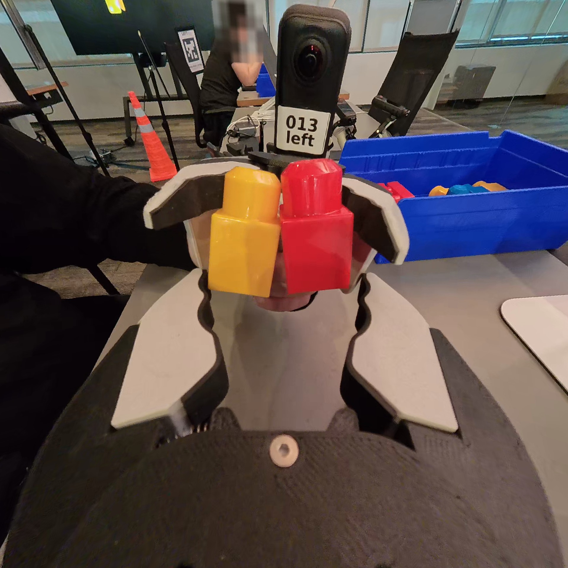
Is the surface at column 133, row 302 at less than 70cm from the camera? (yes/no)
yes
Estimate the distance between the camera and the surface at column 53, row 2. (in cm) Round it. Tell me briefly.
Its depth is about 245cm.
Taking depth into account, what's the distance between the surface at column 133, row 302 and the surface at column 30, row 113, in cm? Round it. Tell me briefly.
61cm
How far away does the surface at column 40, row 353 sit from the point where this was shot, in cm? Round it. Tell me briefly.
Maybe 22cm.
